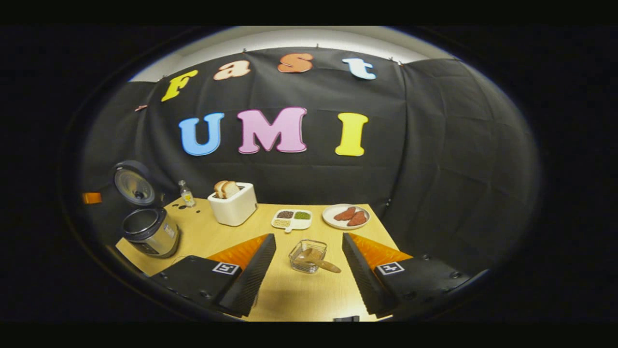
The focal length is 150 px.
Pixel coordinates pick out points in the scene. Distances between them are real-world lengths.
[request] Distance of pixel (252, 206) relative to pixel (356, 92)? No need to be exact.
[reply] 808 mm
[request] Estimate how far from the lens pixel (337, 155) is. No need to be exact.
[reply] 705 mm
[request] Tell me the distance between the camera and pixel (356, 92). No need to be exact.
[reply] 547 mm
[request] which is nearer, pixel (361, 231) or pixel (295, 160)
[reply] pixel (361, 231)
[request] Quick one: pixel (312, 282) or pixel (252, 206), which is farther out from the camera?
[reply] pixel (252, 206)
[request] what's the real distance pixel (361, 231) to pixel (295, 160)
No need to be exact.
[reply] 475 mm
